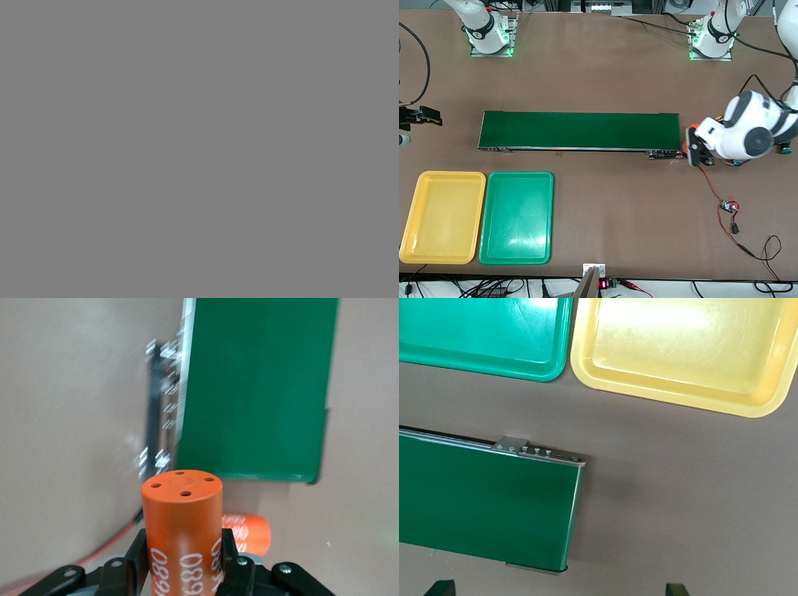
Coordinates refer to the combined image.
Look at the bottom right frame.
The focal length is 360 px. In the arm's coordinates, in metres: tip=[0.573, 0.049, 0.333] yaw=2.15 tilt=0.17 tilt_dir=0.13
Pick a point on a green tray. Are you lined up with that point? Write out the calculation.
Green tray: pixel (470, 306)
Going straight down, the gripper lands at: (595, 440)
Offset right in the picture ≈ -0.155 m
Offset up in the picture ≈ 0.173 m
Picture right, in the arm's axes = (cos(yaw), sin(yaw)) = (cos(2.15), sin(2.15)) = (-0.547, 0.837)
Picture up, in the arm's axes = (-sin(yaw), cos(yaw)) = (-0.837, -0.547)
Move = offset right × picture right + offset up × picture up = -0.155 × (-0.547, 0.837) + 0.173 × (-0.837, -0.547) = (-0.060, -0.224) m
Goal = tip + move = (0.573, 0.049) + (-0.060, -0.224) = (0.513, -0.175) m
Distance to move = √((-0.060)² + (-0.224)²) = 0.232 m
Lined up (within 0.02 m)? 0.232 ≥ 0.02, so no
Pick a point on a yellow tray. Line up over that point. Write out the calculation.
Yellow tray: pixel (705, 323)
Going straight down, the gripper lands at: (595, 440)
Offset right in the picture ≈ 0.135 m
Offset up in the picture ≈ 0.147 m
Picture right, in the arm's axes = (cos(yaw), sin(yaw)) = (cos(2.15), sin(2.15)) = (-0.547, 0.837)
Picture up, in the arm's axes = (-sin(yaw), cos(yaw)) = (-0.837, -0.547)
Move = offset right × picture right + offset up × picture up = 0.135 × (-0.547, 0.837) + 0.147 × (-0.837, -0.547) = (-0.197, 0.033) m
Goal = tip + move = (0.573, 0.049) + (-0.197, 0.033) = (0.376, 0.082) m
Distance to move = √((-0.197)² + 0.033²) = 0.200 m
Lined up before the move (within 0.02 m)? 0.200 ≥ 0.02, so no
